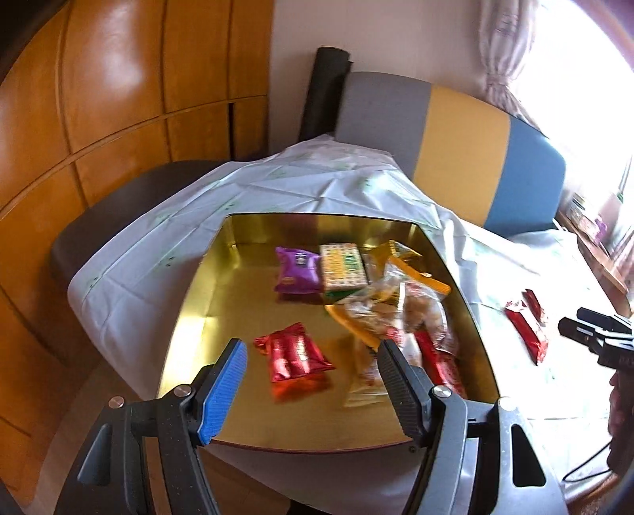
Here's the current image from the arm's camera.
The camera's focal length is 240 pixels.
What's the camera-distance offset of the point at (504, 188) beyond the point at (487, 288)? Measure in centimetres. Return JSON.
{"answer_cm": 43.4}
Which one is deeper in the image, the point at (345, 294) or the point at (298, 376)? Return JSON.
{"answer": "point at (345, 294)"}
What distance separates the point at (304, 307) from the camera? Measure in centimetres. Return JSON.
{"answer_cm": 26.9}
